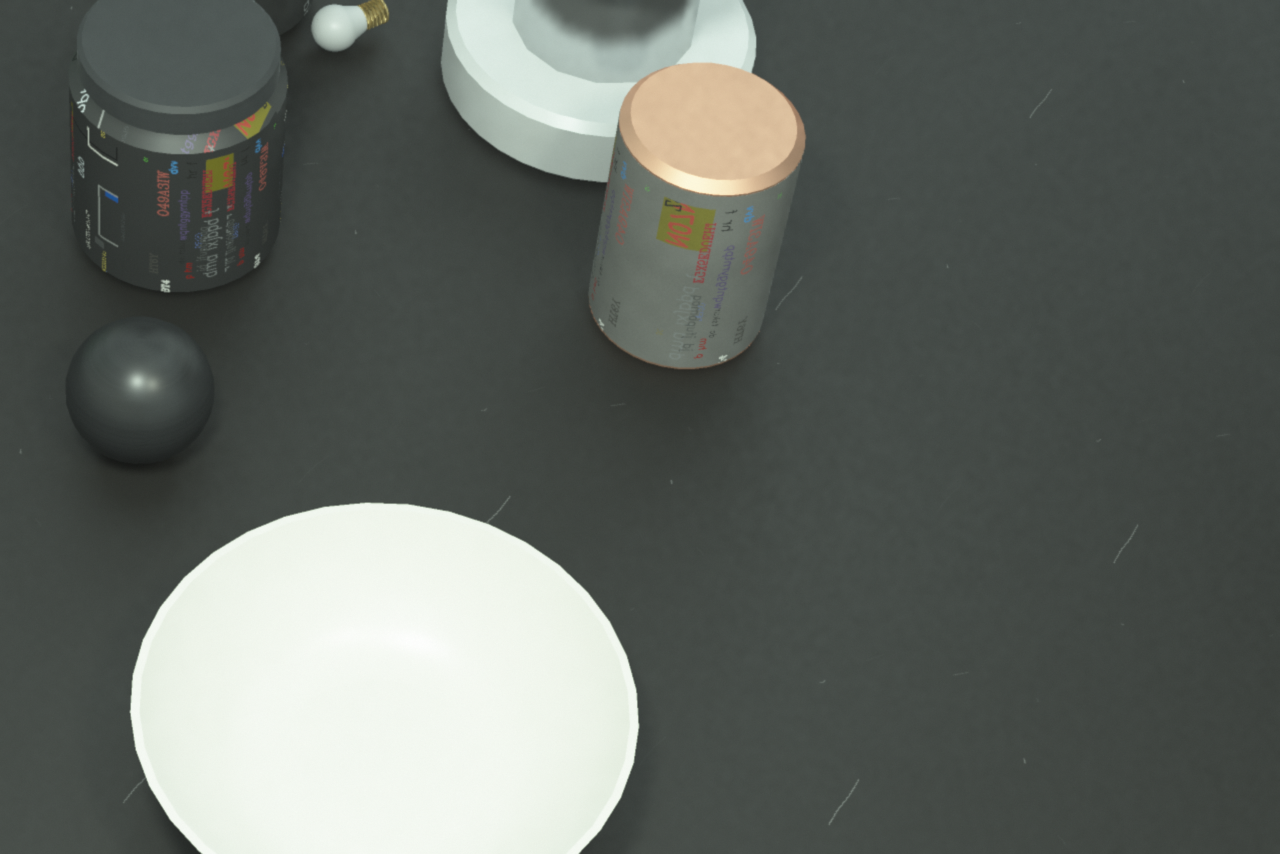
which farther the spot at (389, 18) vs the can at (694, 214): The spot at (389, 18)
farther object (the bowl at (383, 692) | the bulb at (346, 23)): The bulb
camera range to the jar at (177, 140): 44.7 inches
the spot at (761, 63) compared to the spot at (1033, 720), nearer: The spot at (1033, 720)
